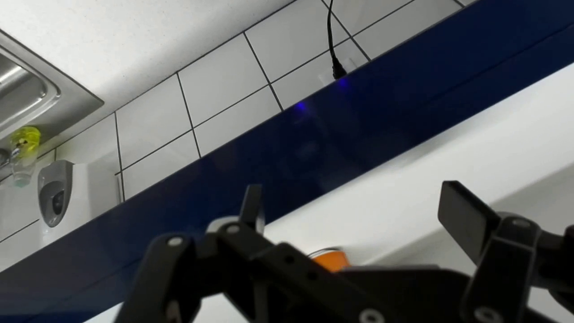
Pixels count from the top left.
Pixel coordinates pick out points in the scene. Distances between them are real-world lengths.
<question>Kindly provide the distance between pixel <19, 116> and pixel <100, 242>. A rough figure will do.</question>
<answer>~0.78 metres</answer>
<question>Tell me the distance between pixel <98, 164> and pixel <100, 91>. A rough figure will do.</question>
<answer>The distance is about 0.18 metres.</answer>
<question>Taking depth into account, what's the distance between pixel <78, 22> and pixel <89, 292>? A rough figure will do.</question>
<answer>That's roughly 0.66 metres.</answer>
